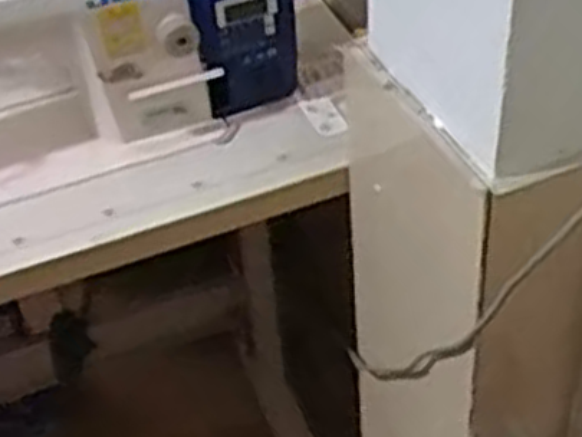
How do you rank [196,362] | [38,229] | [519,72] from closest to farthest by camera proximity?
[519,72] → [38,229] → [196,362]

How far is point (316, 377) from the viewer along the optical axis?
1631 millimetres

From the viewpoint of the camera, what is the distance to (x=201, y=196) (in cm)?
114.5

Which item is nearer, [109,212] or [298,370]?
[109,212]

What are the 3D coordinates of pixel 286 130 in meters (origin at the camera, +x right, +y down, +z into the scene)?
(-0.005, -0.101, 1.202)

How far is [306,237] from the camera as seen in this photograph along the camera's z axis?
1578 mm

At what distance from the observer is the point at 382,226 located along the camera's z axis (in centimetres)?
119.9

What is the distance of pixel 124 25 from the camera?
1.109 metres

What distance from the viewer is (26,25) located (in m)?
1.085

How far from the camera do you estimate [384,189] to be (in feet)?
3.792

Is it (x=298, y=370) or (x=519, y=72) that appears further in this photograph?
(x=298, y=370)

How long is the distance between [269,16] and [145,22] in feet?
0.429

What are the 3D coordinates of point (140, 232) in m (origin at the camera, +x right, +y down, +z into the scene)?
(-0.159, 0.015, 1.108)

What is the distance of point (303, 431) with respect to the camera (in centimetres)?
164.4

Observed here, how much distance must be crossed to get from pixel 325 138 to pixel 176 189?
0.178 metres

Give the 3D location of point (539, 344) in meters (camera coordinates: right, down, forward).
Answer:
(0.270, 0.137, 1.129)

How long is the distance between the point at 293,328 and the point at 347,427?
0.177 meters

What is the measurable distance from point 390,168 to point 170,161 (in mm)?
248

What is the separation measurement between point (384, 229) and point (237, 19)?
0.946ft

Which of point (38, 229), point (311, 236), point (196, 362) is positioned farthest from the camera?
point (196, 362)

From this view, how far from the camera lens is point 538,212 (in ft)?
2.954

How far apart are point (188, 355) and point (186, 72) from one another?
0.713m

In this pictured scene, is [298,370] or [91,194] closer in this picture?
[91,194]
